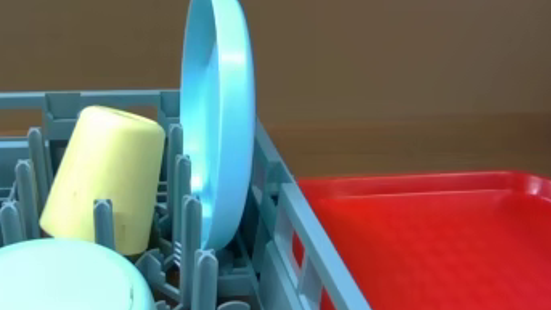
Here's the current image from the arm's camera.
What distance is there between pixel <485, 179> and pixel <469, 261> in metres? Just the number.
0.133
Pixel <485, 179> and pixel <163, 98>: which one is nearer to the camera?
pixel <163, 98>
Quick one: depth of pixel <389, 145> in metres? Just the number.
0.613
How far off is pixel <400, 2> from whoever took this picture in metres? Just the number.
0.637
